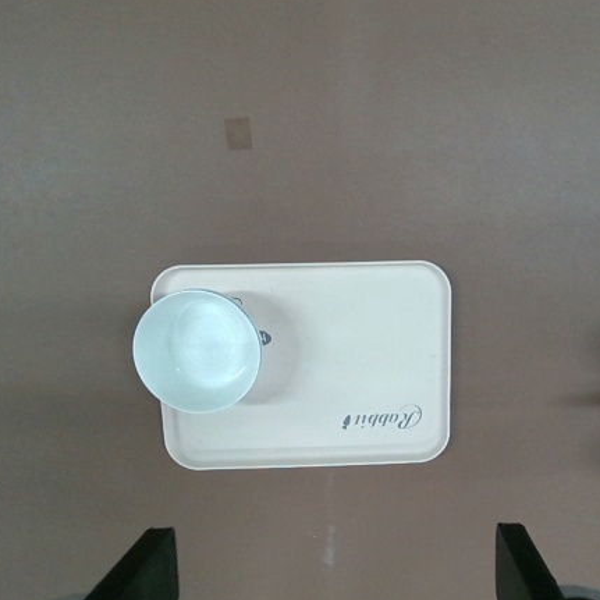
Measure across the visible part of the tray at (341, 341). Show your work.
True size ≈ 22.2 cm
Edge pixels: (300, 264), (304, 467)
Apparent size = √((304 − 300)² + (467 − 264)²) = 203 px
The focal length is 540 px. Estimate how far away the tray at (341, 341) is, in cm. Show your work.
Distance from the camera = focal length × true size ÷ apparent size = 540 × 22.2 ÷ 203 = 59.1 cm
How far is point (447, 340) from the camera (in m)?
0.57
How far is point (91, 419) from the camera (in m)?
0.58
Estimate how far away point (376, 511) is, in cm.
61.0
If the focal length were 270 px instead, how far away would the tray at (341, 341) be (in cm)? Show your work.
Distance from the camera = focal length × true size ÷ apparent size = 270 × 22.2 ÷ 203 = 29.5 cm
